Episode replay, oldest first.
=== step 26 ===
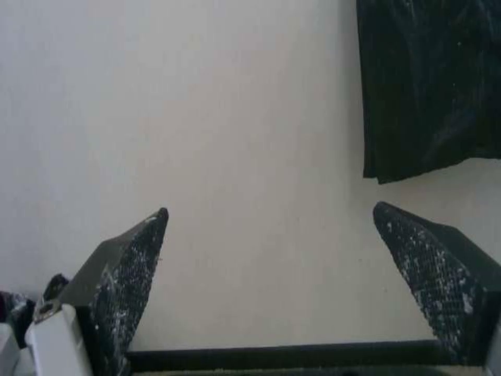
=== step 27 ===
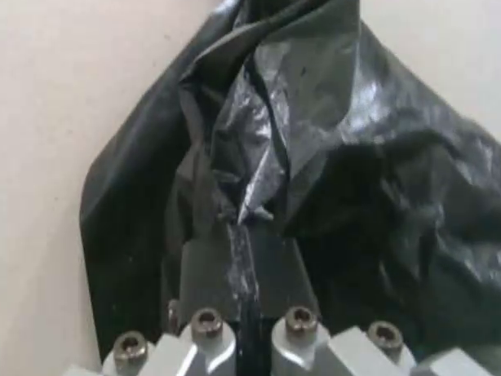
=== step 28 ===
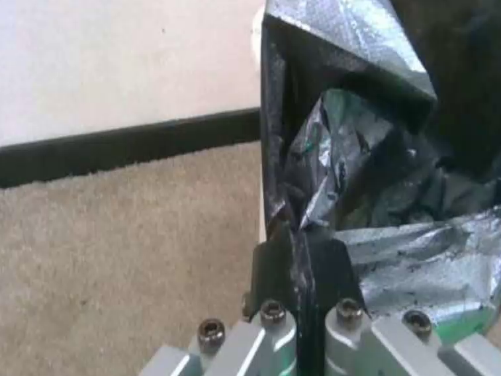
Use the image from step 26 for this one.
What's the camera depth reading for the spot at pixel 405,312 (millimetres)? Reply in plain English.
581 mm or so.
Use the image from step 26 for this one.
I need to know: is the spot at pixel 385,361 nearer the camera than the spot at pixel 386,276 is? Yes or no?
no
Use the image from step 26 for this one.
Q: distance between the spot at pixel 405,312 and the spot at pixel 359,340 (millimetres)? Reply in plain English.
Around 120 mm, point to point.
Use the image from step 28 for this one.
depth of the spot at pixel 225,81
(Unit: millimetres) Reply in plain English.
Estimated at 553 mm.
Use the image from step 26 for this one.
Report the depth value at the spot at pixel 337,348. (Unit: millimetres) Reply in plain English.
650 mm from the camera.
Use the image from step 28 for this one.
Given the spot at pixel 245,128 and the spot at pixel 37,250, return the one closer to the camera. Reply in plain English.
That would be the spot at pixel 37,250.
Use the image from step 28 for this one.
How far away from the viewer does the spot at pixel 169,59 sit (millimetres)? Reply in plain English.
It's 505 mm away.
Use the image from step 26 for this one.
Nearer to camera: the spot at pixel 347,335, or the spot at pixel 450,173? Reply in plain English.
Going with the spot at pixel 450,173.
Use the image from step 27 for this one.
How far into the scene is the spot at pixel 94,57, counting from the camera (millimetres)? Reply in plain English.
252 mm from the camera.
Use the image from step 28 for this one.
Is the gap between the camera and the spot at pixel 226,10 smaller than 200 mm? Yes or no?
no
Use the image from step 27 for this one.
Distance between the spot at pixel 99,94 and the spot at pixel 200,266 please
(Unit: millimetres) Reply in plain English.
I get 167 mm.
